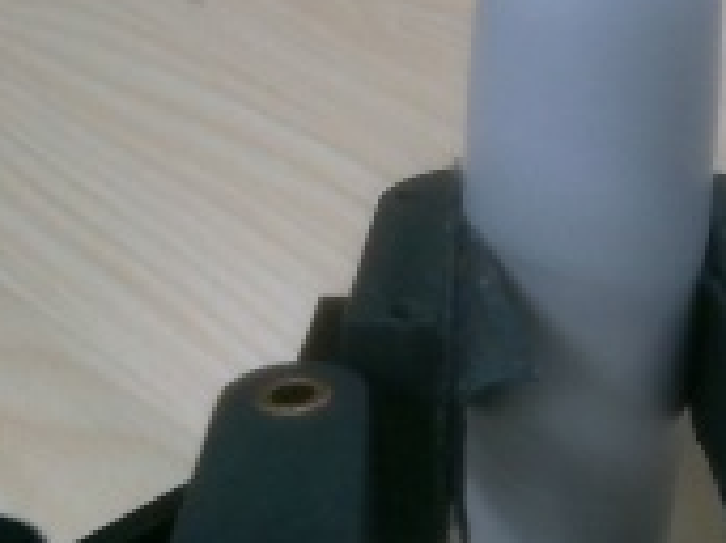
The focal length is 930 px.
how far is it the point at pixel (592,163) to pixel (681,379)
About 2.6 centimetres.

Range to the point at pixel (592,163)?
About 8.1 centimetres.

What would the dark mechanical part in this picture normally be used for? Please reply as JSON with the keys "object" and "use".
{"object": "gripper", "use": "grasping and holding objects"}

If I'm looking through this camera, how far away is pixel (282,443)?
About 6.7 centimetres.

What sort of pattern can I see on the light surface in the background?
It has streaky, gently curving lines like wood grain.

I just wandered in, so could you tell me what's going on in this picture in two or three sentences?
A smooth, whitish cylindrical object sits between the dark jaws of a gripper. Behind it is a pale surface that looks like wood. The picture is quite blurry, so it's hard to tell exactly what the cylinder is.

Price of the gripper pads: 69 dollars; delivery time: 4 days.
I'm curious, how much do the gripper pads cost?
The gripper pads cost 69 dollars.

